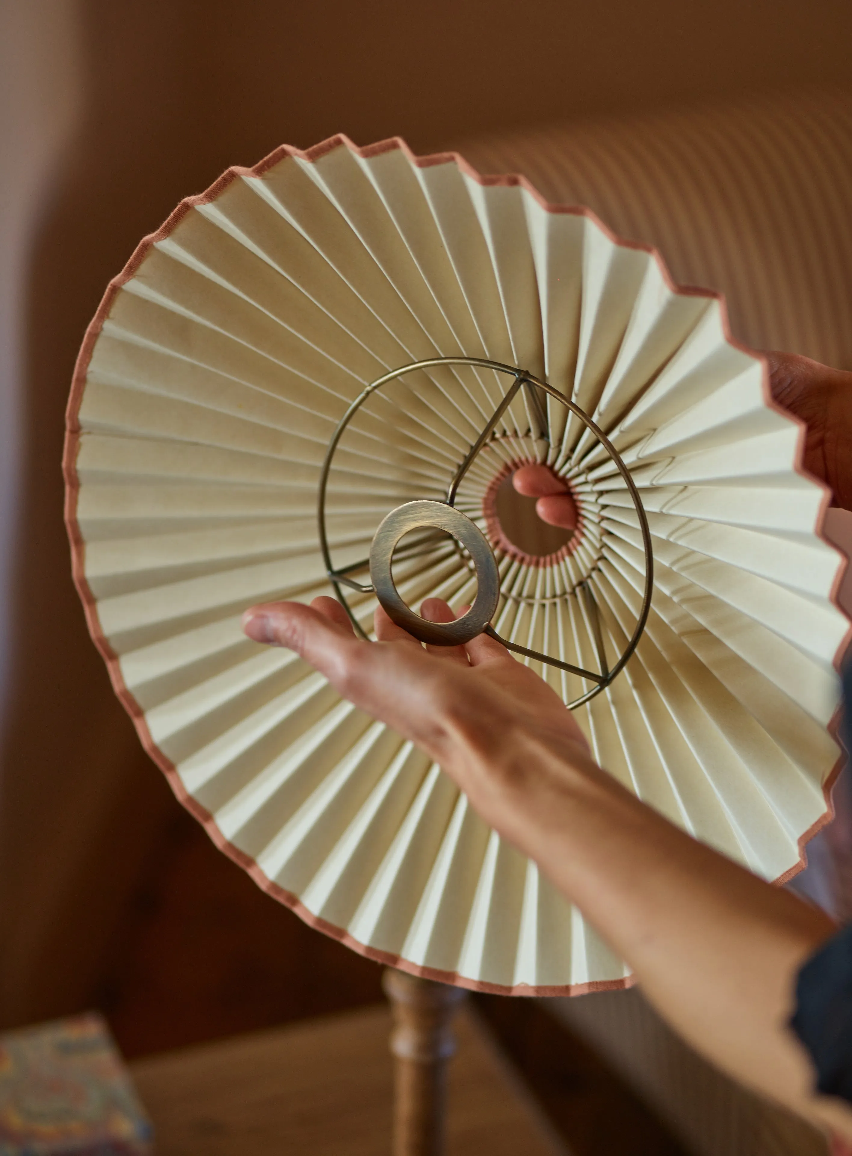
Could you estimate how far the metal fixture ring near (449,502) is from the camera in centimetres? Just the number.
59.6
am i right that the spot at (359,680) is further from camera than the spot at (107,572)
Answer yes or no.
No
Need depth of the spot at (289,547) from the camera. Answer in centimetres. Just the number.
66.0
